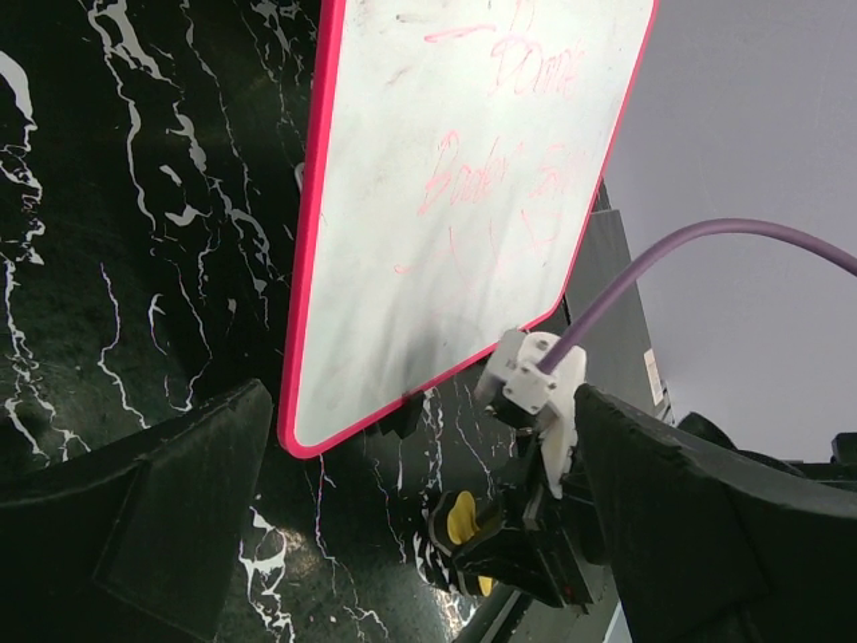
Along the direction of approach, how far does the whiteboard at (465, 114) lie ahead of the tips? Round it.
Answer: 15 cm
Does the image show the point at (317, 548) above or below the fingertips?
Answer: Below
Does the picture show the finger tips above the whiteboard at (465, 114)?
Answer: No
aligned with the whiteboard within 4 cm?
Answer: Yes
